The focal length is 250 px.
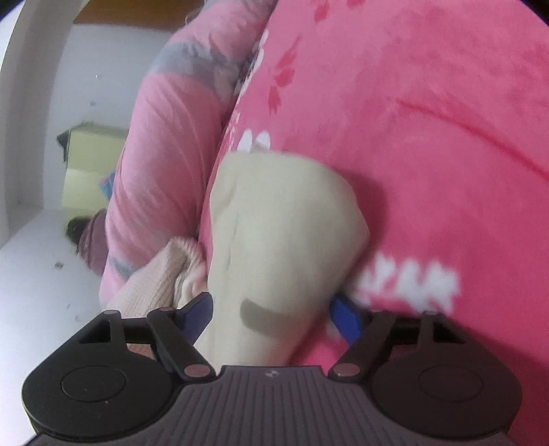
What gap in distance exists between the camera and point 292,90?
0.960 ft

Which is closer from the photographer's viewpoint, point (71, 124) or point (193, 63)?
point (193, 63)

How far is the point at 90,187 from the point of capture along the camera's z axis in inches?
69.42

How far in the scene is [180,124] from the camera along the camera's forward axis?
0.551 meters

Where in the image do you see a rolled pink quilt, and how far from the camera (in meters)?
(161,144), 0.553 meters

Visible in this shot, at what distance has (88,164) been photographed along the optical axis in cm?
168.2

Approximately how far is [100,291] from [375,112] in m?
0.939

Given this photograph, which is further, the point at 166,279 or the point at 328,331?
the point at 166,279

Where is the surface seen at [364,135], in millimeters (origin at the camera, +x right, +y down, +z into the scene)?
(61, -66, 153)

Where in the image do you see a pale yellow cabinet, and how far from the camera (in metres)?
(89, 165), 1.693 metres

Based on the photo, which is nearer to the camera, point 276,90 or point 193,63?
point 276,90

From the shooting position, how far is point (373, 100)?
147mm

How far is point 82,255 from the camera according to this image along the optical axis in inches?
41.55

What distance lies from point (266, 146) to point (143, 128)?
0.395 meters

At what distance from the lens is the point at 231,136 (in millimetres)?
557

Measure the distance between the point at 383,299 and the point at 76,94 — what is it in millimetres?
2778

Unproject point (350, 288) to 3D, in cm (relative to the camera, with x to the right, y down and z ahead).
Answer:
(4.4, 3.0, 13.8)

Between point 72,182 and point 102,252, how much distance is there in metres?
1.211

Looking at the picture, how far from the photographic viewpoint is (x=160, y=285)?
1.761 feet
